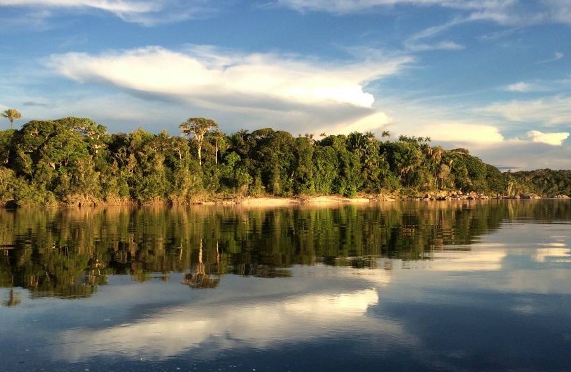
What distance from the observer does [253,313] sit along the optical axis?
960 centimetres

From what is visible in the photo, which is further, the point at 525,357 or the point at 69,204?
the point at 69,204

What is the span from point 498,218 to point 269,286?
124 ft

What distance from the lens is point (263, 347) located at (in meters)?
7.62

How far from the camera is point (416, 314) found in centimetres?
946

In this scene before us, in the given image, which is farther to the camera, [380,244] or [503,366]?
[380,244]

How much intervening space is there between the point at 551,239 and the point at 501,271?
38.8 feet

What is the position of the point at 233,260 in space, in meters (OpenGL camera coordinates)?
(-1.96, -2.81, -16.84)

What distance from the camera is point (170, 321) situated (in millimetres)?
9055

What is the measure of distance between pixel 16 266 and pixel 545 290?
54.3ft

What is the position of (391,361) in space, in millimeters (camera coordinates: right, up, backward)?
(1670, -2755, -7035)

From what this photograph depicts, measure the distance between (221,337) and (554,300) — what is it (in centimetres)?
793

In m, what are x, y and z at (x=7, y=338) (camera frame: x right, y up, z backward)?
(-5.05, -2.77, -8.15)

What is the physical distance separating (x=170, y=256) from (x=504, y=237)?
58.7 ft

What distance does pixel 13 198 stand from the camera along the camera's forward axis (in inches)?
2904

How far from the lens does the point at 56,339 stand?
808cm

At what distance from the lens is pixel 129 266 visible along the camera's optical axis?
1577 centimetres

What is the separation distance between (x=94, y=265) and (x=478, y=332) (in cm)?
1286

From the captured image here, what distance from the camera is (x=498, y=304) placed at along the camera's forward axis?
10.3 m

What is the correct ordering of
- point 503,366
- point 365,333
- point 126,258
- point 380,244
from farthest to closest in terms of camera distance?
point 380,244, point 126,258, point 365,333, point 503,366

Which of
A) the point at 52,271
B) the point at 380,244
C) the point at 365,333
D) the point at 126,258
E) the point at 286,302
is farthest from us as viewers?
the point at 380,244

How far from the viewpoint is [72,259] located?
17125 mm

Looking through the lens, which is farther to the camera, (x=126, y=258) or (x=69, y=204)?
(x=69, y=204)
